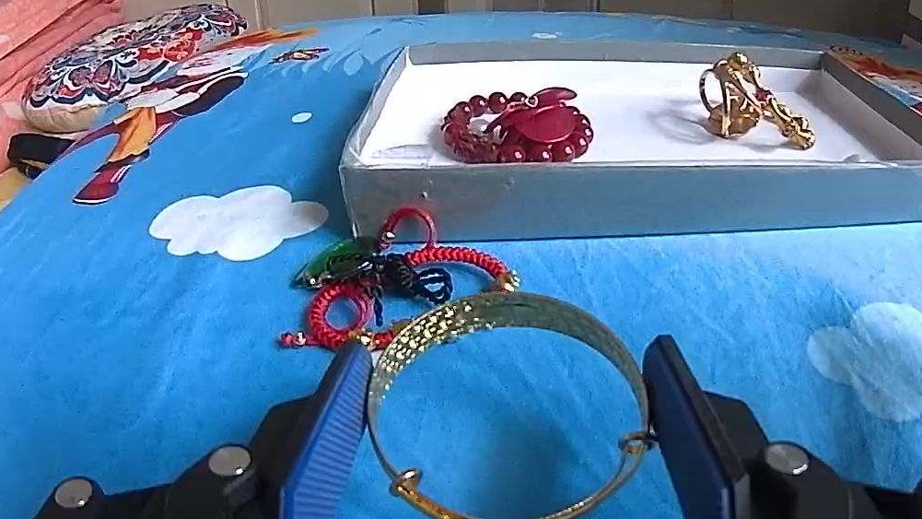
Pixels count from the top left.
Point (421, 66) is 20 mm above the table.
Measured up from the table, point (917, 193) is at 18 mm.
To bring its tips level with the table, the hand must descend 25 mm.
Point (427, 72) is 17 mm above the table.
